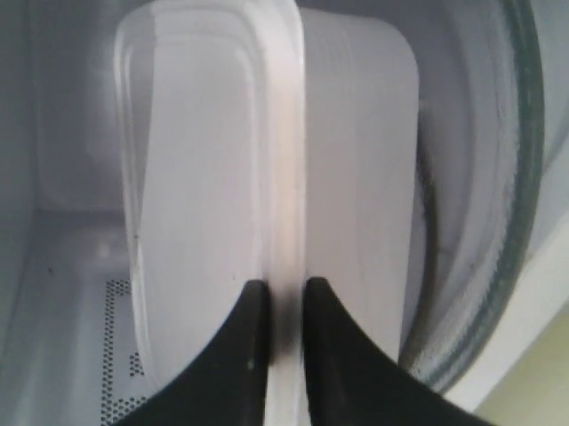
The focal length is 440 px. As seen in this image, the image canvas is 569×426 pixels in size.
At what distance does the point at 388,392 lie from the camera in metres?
0.068

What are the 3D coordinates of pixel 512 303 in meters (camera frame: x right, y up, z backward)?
(0.077, -0.037, -0.148)

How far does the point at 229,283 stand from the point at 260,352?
0.198ft

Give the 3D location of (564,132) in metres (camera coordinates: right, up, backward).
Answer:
(0.082, 0.018, -0.129)

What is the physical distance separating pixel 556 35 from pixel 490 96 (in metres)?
0.026

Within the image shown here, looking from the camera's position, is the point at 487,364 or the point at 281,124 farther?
the point at 487,364

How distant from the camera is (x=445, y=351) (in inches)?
6.51

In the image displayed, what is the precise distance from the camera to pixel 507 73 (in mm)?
144

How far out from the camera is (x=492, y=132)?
0.149 meters

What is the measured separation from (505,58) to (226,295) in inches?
4.82

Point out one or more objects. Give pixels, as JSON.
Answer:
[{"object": "glass turntable", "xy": [525, 177]}]

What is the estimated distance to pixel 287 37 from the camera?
4.10 inches

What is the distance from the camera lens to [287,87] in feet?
0.340

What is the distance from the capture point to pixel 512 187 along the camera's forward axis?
14.1 cm

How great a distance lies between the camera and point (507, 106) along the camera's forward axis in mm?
144

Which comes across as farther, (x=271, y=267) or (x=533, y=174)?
(x=533, y=174)

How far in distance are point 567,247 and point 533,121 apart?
1.59 inches

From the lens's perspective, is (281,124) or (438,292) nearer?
(281,124)
